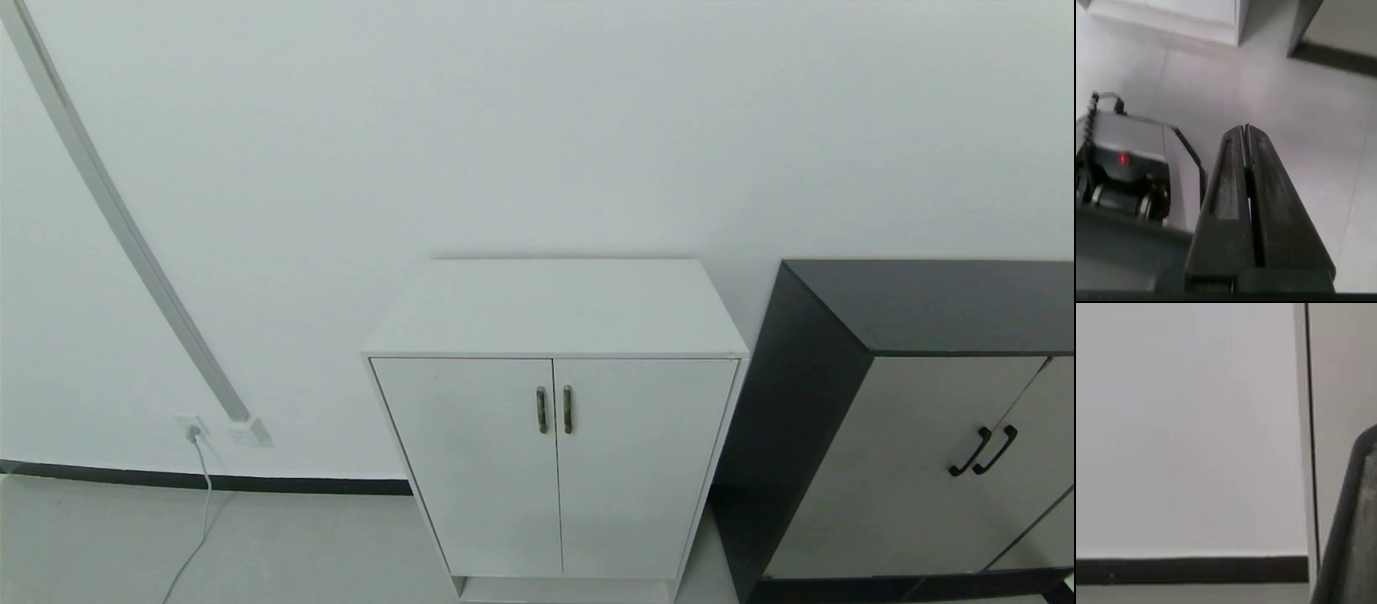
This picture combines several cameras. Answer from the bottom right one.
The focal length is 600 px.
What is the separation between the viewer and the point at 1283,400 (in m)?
0.905

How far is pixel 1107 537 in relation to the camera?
1.153m

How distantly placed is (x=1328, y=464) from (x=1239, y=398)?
353 millimetres

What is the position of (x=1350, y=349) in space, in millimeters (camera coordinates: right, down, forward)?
(104, -88, 498)

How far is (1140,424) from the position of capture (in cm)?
97.1

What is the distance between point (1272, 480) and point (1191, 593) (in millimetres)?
315

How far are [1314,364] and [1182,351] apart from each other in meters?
0.395

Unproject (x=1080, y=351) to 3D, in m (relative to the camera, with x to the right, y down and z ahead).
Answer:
(-0.199, -0.143, 0.904)

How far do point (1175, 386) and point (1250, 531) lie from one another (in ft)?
1.068

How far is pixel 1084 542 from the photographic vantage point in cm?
116.8

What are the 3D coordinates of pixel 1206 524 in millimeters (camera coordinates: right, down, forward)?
(-33, 128, 1102)

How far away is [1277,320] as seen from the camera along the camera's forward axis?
0.813 meters

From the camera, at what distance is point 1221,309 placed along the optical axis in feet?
2.705

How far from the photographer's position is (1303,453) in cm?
56.7

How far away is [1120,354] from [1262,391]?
20.6 centimetres

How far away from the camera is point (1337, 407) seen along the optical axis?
538mm

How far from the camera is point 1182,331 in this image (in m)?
0.854
